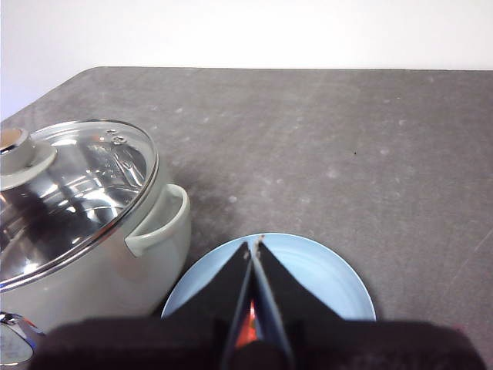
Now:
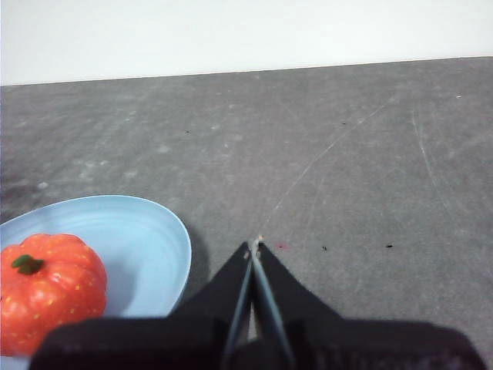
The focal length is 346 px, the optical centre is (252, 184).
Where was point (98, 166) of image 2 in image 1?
[275, 184]
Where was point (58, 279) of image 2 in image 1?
hidden
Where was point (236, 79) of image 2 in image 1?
[407, 80]
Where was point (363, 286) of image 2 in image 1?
out of view
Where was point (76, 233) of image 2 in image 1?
hidden
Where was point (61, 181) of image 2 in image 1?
[246, 197]
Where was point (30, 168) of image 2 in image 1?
[219, 176]
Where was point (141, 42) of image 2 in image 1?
[310, 34]
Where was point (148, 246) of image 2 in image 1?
[329, 294]
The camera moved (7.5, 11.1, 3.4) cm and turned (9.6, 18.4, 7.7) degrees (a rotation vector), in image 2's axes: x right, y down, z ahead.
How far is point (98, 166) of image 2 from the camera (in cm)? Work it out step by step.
Match in image 1: (275, 184)
Lens distortion: small
Without the rotation = (275, 184) rotated by (-9.6, -18.4, -7.7) degrees = (165, 248)
Parallax in y = 248 − 166 = 82 px
Pixels from centre = 248 − 184 = 64 px
Depth = (focal length × move down − pixels from centre × move ahead) / parallax = (346 × 11.1 − 64 × 3.4) / 82 = (3840.6 − 217.6) / 82 = 3623 / 82 = 44.2 cm
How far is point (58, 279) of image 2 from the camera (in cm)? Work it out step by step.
Match in image 1: hidden, so can't triangulate
Estimated depth ≈ 21.1 cm
